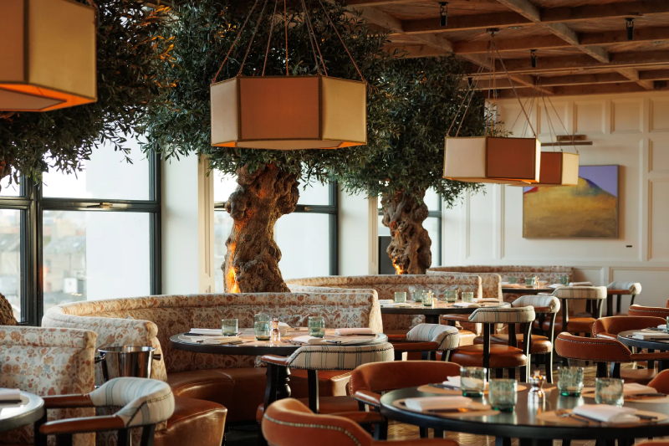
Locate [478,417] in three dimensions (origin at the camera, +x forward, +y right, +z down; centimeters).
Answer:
(275, 49, 67)

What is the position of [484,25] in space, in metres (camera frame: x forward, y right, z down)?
(7.40, 1.39, -1.82)

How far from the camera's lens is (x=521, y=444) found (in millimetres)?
3518

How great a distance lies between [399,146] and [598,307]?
297 centimetres

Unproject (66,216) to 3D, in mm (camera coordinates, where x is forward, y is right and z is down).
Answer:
(6711, -2244, -56)

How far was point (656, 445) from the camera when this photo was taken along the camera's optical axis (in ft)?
9.94

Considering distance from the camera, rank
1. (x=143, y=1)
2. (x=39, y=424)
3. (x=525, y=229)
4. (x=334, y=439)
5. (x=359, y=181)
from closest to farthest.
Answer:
1. (x=334, y=439)
2. (x=39, y=424)
3. (x=143, y=1)
4. (x=359, y=181)
5. (x=525, y=229)

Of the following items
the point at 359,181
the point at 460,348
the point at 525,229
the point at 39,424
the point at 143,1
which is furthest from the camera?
the point at 525,229

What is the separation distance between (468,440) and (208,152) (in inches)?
113

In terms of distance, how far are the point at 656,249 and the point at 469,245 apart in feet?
8.83

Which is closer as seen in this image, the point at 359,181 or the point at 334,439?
the point at 334,439

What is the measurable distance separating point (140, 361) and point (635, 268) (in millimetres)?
8925

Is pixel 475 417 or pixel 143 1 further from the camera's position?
pixel 143 1

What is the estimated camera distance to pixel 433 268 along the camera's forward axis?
1038 cm

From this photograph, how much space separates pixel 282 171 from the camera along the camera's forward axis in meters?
6.76

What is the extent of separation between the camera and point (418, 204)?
962 cm

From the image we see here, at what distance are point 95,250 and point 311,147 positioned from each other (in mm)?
2878

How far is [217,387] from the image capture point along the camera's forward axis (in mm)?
5480

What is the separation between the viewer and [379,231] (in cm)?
1145

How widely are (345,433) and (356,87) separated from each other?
242 cm

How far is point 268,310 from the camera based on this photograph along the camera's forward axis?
633 centimetres

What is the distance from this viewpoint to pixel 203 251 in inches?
292

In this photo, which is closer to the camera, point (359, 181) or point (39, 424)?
point (39, 424)
